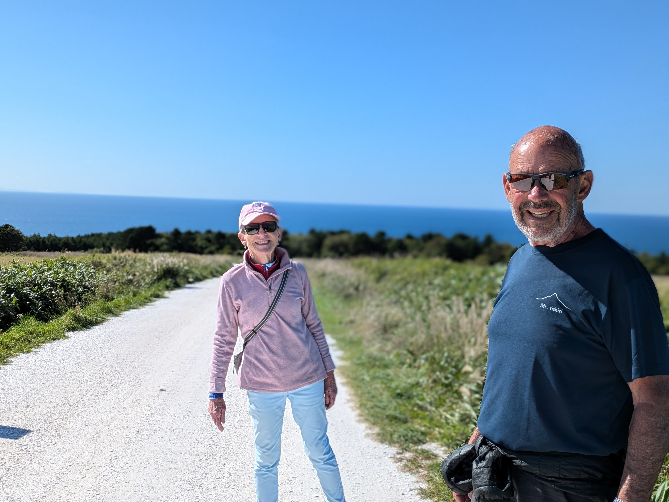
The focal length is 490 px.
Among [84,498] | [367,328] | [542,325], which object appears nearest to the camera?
[542,325]

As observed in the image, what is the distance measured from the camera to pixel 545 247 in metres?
2.11

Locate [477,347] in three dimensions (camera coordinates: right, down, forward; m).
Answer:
(1.95, 1.30, 6.65)

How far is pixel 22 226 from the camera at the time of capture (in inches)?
114

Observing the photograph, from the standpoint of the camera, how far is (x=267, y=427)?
2.80m

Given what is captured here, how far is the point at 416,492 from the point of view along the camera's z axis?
3771mm

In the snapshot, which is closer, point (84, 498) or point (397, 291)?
point (84, 498)

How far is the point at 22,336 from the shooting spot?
104 inches

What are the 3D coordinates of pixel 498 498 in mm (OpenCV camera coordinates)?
(688, 1041, 2057)

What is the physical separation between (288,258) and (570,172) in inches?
62.3

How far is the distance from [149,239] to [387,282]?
10575 millimetres

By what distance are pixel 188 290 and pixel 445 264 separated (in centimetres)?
1126

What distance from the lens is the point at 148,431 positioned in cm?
301

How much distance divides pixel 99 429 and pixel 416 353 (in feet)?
18.9

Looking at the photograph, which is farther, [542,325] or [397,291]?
[397,291]

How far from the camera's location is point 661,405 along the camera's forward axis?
1.74m

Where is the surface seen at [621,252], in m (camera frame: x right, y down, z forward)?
(1.07, 0.01, 1.84)

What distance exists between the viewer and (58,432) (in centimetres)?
259

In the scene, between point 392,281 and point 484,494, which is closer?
point 484,494

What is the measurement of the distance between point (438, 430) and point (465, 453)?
3.11 metres

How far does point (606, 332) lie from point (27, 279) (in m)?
2.88

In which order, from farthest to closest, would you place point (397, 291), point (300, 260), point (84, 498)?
point (300, 260)
point (397, 291)
point (84, 498)

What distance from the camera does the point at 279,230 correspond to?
2947 mm
